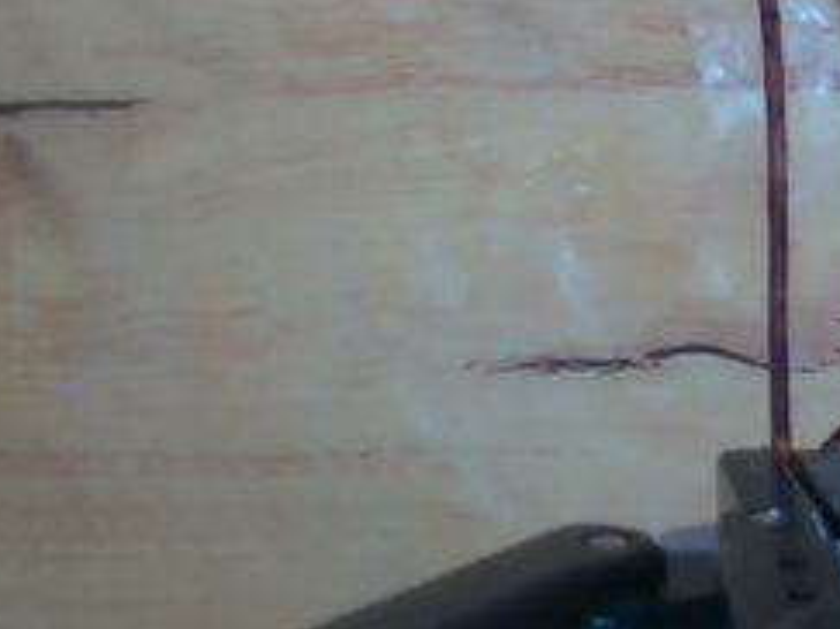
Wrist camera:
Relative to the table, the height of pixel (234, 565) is 0.0 inches.
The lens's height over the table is 12.2 inches.
